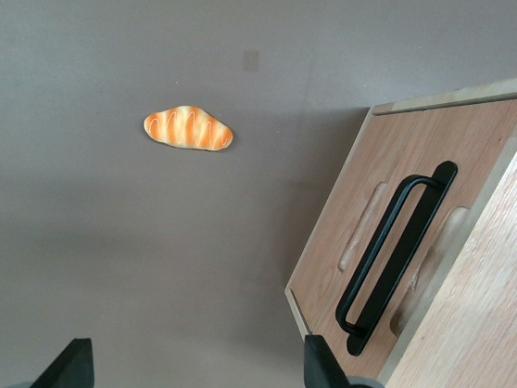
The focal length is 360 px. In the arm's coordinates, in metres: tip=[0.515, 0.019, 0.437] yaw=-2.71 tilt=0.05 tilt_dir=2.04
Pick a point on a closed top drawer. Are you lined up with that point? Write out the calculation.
Closed top drawer: pixel (369, 252)
Where the gripper would land: (213, 184)
Offset right in the image ≈ 0.158 m
Offset up in the image ≈ -0.032 m
Image right, in the arm's axes = (cos(yaw), sin(yaw)) = (cos(-2.71), sin(-2.71)) = (-0.908, -0.418)
Image up, in the arm's axes = (-sin(yaw), cos(yaw)) = (0.418, -0.908)
Move = offset right × image right + offset up × image up = 0.158 × (-0.908, -0.418) + (-0.032) × (0.418, -0.908) = (-0.157, -0.037) m
Goal = tip + move = (0.515, 0.019) + (-0.157, -0.037) = (0.358, -0.018) m
Length of the move = √((-0.157)² + (-0.037)²) = 0.161 m
Lined up (within 0.02 m)? 0.161 ≥ 0.02, so no
